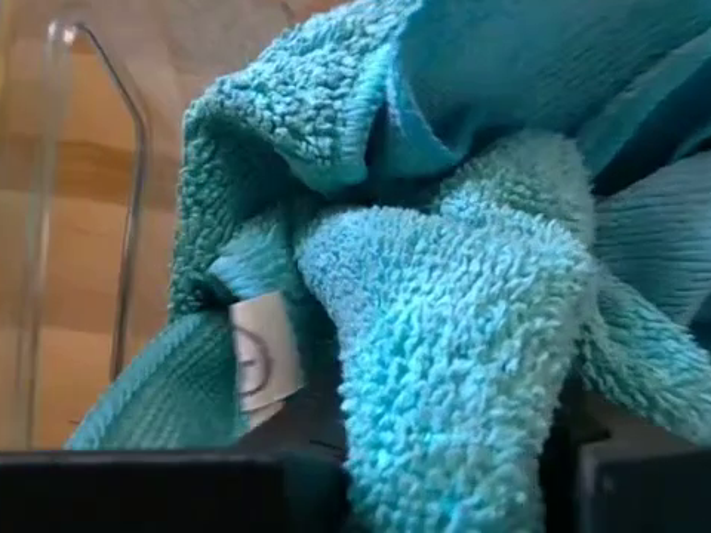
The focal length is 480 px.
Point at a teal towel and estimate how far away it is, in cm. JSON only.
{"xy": [455, 341], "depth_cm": 6.4}
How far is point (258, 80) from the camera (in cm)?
8.5
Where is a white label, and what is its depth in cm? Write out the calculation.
Position in the image: (259, 363)
Endpoints: (237, 365), (299, 352)
Span in pixels = √((299 - 237)² + (365 - 352)²) = 63 px
True span ≈ 1.2 cm
Depth = focal length · true span / span in pixels = 480 · 1.2 / 63 = 9.1 cm
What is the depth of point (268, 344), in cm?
8.7
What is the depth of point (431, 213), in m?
0.084
